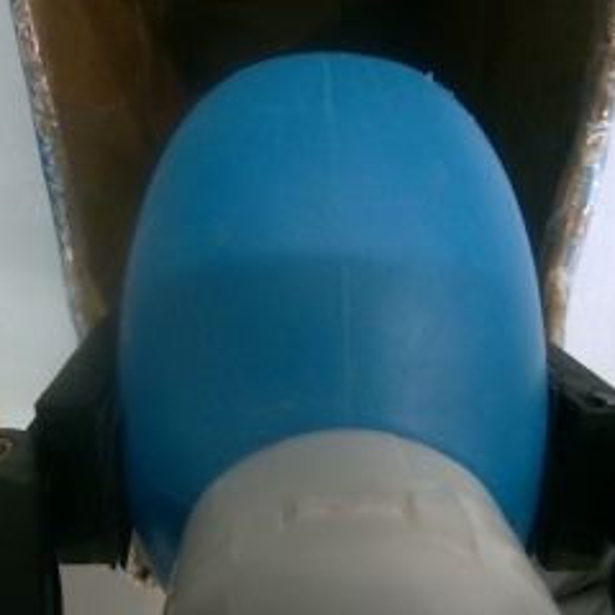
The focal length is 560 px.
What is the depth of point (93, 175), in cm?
12.1
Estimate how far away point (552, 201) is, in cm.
10.8
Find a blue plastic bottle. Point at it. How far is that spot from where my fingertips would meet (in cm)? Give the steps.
Where the fingertips would meet: at (296, 344), depth ≈ 11.4 cm
Blue plastic bottle: at (334, 295), depth ≈ 6.8 cm
Forward = object depth − fingertip depth = 6.8 − 11.4 = -4.6 cm
Right of the fingertips ≈ 0.1 cm
Down from the fingertips ≈ -0.9 cm
Distance = √(forward² + right² + down²) = √((-4.6)² + 0.1² + (-0.9)²) = 4.7 cm
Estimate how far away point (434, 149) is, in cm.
7.6
